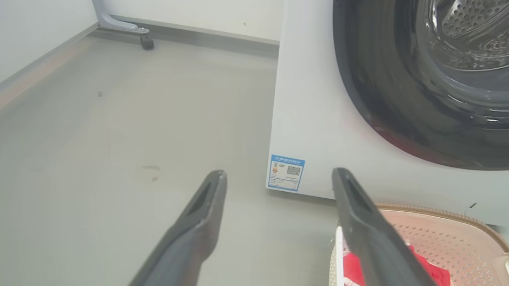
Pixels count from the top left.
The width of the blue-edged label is 0.067 m.
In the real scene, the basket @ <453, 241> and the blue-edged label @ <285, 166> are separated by 0.351 m, point to point.
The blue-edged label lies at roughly 0.535 m from the camera.
